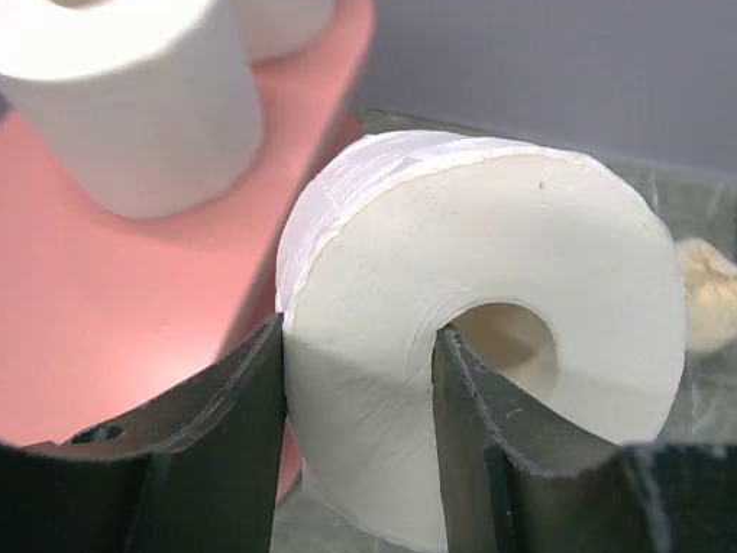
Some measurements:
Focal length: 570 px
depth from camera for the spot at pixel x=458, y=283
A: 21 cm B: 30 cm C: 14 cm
C
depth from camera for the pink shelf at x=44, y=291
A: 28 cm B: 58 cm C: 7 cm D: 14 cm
A
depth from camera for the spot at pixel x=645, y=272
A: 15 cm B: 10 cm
A
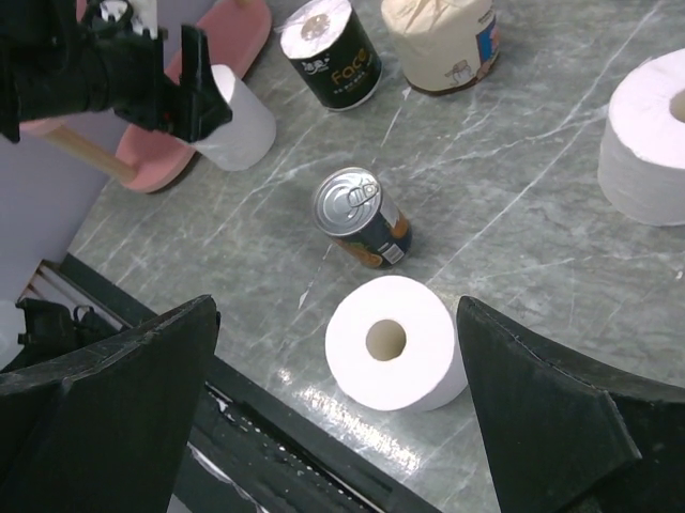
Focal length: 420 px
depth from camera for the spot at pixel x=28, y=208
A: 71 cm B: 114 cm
A
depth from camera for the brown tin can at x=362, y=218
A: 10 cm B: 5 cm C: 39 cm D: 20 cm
C
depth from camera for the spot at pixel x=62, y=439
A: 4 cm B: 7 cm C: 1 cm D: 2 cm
B
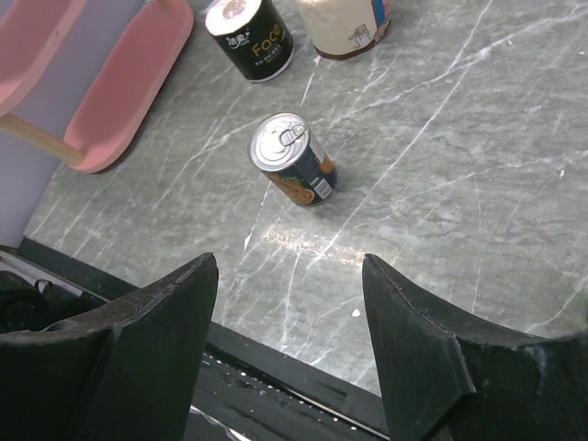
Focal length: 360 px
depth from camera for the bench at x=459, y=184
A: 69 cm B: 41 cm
B
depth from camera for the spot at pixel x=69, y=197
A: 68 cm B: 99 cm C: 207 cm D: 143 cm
A
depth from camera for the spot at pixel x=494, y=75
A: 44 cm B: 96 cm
A
